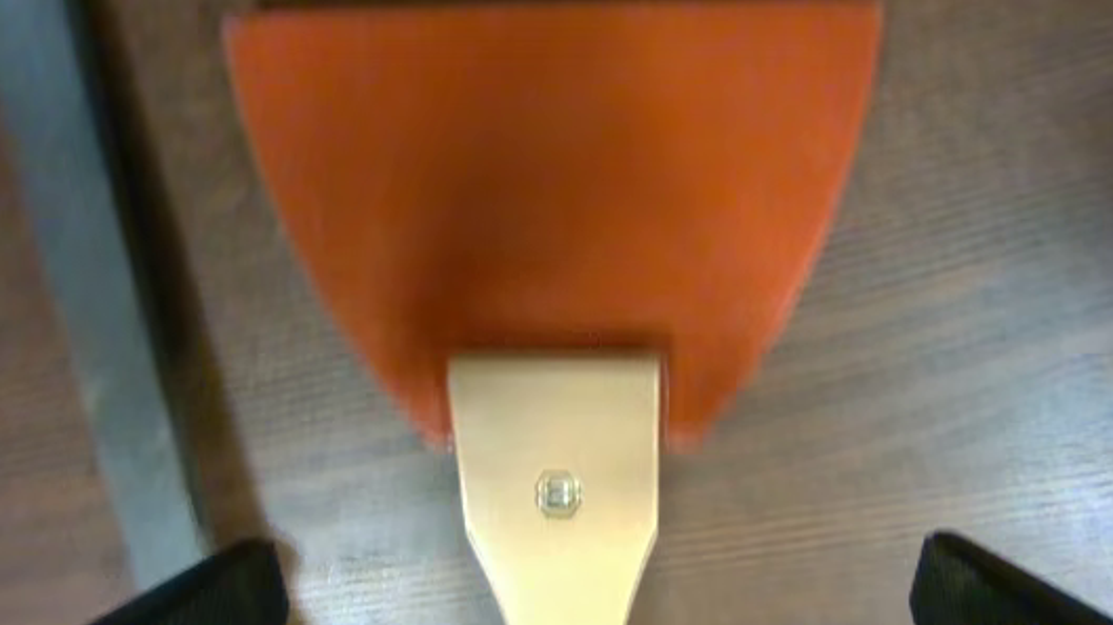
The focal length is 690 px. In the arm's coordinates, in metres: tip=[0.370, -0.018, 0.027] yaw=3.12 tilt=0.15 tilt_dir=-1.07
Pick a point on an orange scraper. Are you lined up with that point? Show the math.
Orange scraper: at (552, 167)
Where the gripper would land: (610, 484)
Offset right in the picture ≈ -0.011 m
Offset up in the picture ≈ 0.053 m
Picture right, in the arm's axes = (cos(yaw), sin(yaw)) = (cos(3.12), sin(3.12)) = (-1.000, 0.022)
Picture up, in the arm's axes = (-sin(yaw), cos(yaw)) = (-0.022, -1.000)
Move = offset right × picture right + offset up × picture up = -0.011 × (-1.000, 0.022) + 0.053 × (-0.022, -1.000) = (0.010, -0.053) m
New position = tip + move = (0.370, -0.018) + (0.010, -0.053) = (0.380, -0.071) m
Length of the move = √(0.010² + (-0.053)²) = 0.054 m
Lined up (within 0.02 m)? 0.054 ≥ 0.02, so no
